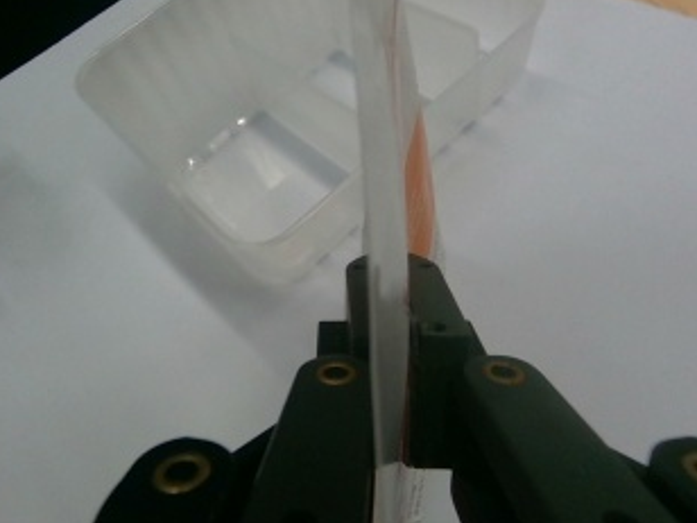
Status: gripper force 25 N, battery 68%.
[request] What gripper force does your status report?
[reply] 25 N
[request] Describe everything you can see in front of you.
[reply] My dark gripper jaws are holding a thin, flat item upright, seen edge-on, with some orange on its right side. Beyond it, a clear plastic container with compartments sits on a white surface. There is a dark area in the top left corner and a bit of tan in the top right.
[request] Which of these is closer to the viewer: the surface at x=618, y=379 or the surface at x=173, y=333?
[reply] The surface at x=618, y=379
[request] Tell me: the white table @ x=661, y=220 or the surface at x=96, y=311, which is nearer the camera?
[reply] The white table @ x=661, y=220
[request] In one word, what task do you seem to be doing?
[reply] Packing
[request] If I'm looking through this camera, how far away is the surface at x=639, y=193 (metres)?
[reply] 0.259 meters
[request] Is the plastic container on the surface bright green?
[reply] No, it's clear and colourless.
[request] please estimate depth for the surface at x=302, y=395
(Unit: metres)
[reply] 0.069 meters
